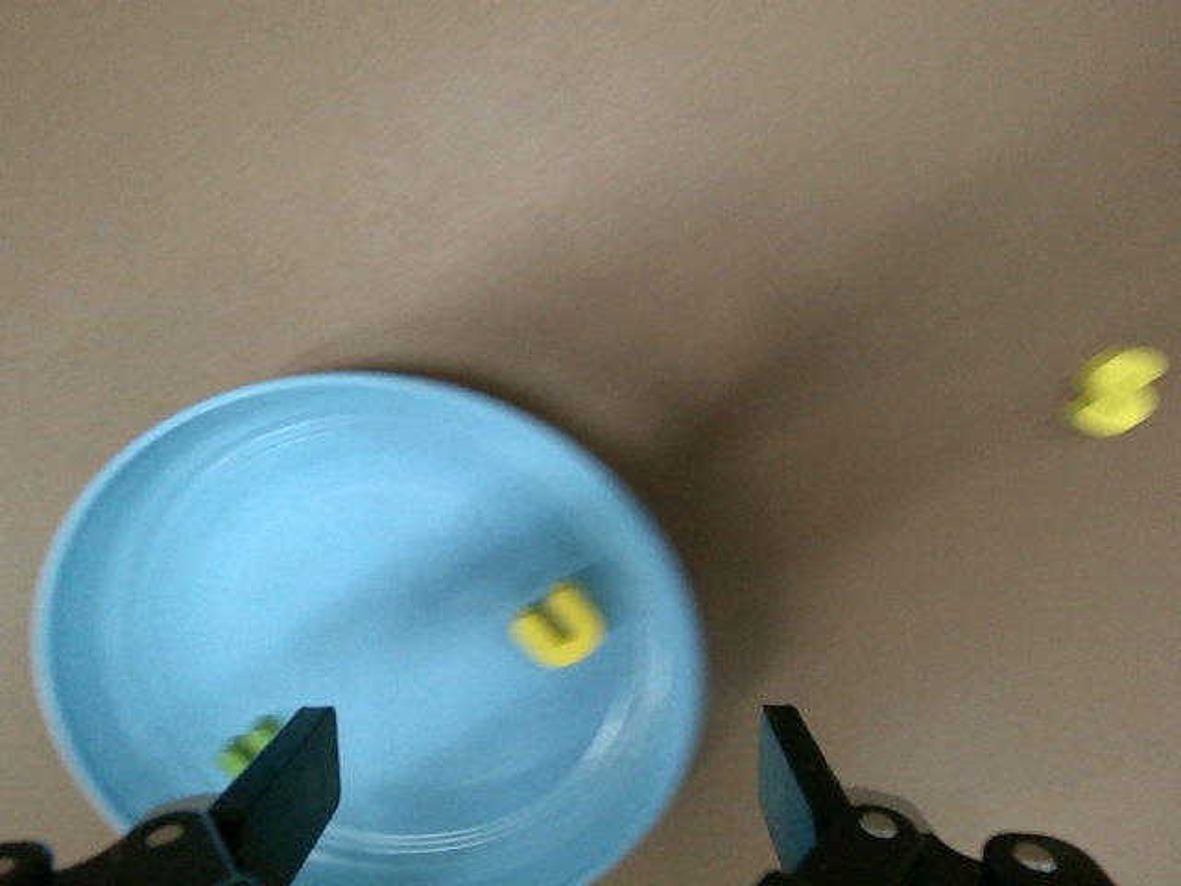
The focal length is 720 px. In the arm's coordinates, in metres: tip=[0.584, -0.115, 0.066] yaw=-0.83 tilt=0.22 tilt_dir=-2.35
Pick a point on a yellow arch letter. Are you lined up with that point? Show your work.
Yellow arch letter: pixel (558, 626)
Where the gripper would land: (560, 588)
Offset right in the image ~ -0.001 m
Offset up in the image ~ -0.013 m
Image right, in the arm's axes = (cos(yaw), sin(yaw)) = (cos(-0.83), sin(-0.83)) = (0.675, -0.738)
Image up, in the arm's axes = (-sin(yaw), cos(yaw)) = (0.738, 0.675)
Move = offset right * image right + offset up * image up = -0.001 * (0.675, -0.738) + (-0.013) * (0.738, 0.675) = (-0.010, -0.008) m
New position = tip + move = (0.584, -0.115) + (-0.010, -0.008) = (0.574, -0.123) m
Length of the move = sqrt((-0.010)**2 + (-0.008)**2) = 0.013 m
Lined up (within 0.02 m)? 0.013 < 0.02, so yes
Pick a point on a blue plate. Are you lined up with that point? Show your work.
Blue plate: pixel (279, 536)
Where the gripper would land: (560, 588)
Offset right in the image ~ -0.088 m
Offset up in the image ~ 0.017 m
Image right, in the arm's axes = (cos(yaw), sin(yaw)) = (cos(-0.83), sin(-0.83)) = (0.675, -0.738)
Image up, in the arm's axes = (-sin(yaw), cos(yaw)) = (0.738, 0.675)
Move = offset right * image right + offset up * image up = -0.088 * (0.675, -0.738) + 0.017 * (0.738, 0.675) = (-0.047, 0.076) m
New position = tip + move = (0.584, -0.115) + (-0.047, 0.076) = (0.537, -0.039) m
Length of the move = sqrt((-0.047)**2 + 0.076**2) = 0.089 m
Lined up (within 0.02 m)? 0.089 >= 0.02, so no
